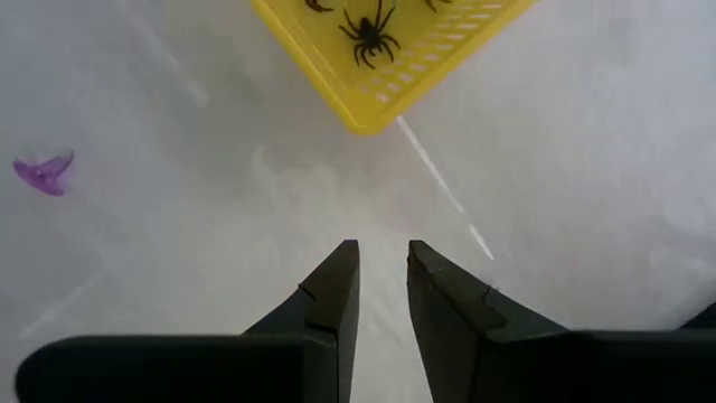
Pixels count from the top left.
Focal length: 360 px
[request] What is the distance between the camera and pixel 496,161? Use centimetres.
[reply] 22.6
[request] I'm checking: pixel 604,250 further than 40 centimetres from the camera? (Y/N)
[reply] N.
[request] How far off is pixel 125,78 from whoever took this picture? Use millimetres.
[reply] 180
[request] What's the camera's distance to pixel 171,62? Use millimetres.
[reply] 181
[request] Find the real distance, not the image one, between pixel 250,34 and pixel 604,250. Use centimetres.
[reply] 27.3
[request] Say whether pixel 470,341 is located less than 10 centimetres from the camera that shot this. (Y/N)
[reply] Y.
